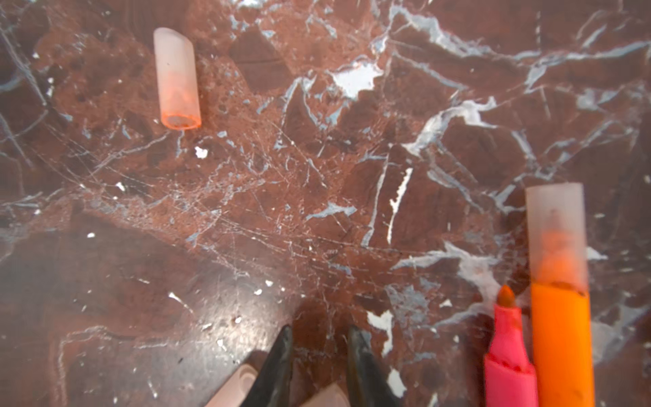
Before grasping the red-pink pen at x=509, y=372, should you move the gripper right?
Yes
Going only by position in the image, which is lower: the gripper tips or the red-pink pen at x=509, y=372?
In the image, the red-pink pen at x=509, y=372 appears lower than the gripper tips.
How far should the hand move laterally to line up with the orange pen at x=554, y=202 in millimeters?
Looks like 90mm to the right.
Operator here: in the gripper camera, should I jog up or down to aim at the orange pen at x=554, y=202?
Up, toward the orange pen at x=554, y=202.
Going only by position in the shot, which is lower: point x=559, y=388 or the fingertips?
In the shot, point x=559, y=388 appears lower than the fingertips.
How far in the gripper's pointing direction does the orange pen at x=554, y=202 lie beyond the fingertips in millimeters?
Still 14mm.
